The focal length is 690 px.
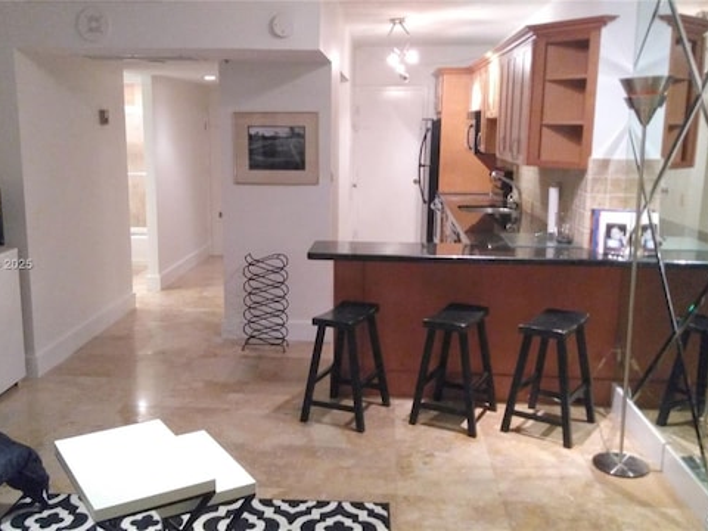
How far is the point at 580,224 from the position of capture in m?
4.13

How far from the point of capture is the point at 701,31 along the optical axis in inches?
115

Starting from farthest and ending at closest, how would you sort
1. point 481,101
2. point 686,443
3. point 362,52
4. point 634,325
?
point 362,52
point 481,101
point 634,325
point 686,443

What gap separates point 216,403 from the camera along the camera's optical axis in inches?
154

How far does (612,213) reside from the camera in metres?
3.75

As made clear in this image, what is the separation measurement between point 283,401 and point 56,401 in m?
1.30

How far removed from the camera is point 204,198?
8133mm

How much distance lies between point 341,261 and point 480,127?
2.81 m

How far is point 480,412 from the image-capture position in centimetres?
385

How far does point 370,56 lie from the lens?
7.56 m

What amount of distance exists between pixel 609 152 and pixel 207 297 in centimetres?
385

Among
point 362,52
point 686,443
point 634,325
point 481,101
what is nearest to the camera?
point 686,443

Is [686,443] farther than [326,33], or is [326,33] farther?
[326,33]

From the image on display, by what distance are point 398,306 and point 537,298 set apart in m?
0.76

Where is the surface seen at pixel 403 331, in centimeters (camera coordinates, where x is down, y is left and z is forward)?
(38, -28, 401)

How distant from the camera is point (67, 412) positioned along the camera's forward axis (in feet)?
12.3

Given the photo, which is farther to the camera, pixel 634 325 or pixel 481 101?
pixel 481 101

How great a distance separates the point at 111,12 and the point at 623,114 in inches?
115

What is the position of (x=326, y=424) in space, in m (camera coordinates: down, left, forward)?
(0.84, 0.15, 3.66)

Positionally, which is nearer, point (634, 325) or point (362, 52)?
point (634, 325)

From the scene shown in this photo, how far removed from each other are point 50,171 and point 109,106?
3.74ft

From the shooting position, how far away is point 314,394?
4056 mm

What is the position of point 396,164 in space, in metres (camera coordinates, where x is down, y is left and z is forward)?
(-1.14, -0.47, 7.87)
